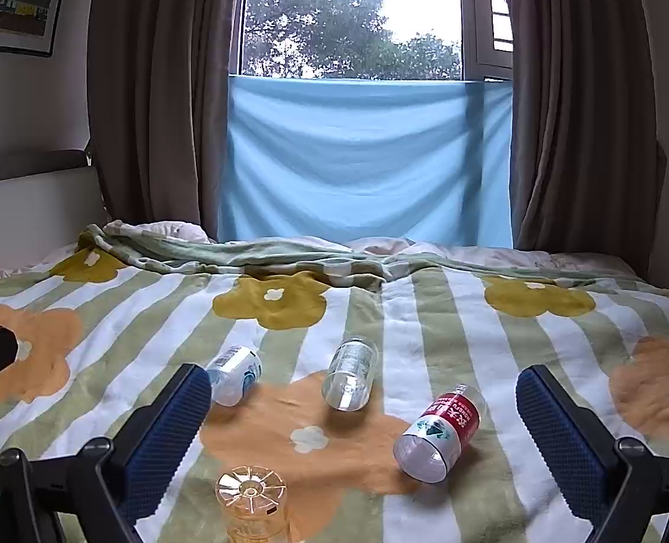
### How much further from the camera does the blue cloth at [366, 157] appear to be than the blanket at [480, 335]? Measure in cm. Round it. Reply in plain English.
68cm behind.

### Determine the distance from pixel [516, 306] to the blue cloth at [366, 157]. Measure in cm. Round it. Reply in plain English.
Straight line: 82cm.

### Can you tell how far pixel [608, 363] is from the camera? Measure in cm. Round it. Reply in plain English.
46cm.

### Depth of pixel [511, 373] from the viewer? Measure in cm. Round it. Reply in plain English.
50cm, roughly.

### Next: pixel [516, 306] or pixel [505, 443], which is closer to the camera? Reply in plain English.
Pixel [505, 443] is nearer the lens.

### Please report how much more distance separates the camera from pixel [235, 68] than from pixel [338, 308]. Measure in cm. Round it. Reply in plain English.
47cm more distance.

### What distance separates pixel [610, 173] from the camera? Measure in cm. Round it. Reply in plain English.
That's 97cm.

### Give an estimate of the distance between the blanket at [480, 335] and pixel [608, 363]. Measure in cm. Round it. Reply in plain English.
roughly 24cm

